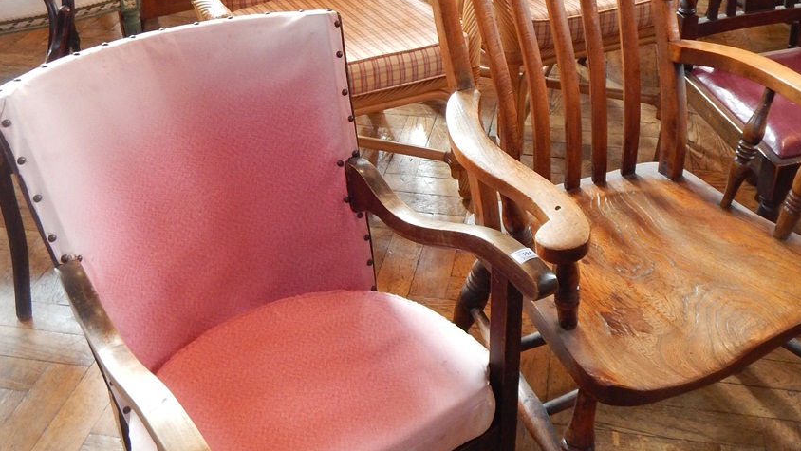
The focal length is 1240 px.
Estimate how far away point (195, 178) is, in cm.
160.1
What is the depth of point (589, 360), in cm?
151.8
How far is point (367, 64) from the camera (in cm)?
221.5
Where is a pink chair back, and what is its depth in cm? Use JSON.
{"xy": [195, 169], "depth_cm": 159.9}
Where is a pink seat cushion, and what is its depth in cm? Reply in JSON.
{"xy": [314, 414], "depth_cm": 153.9}
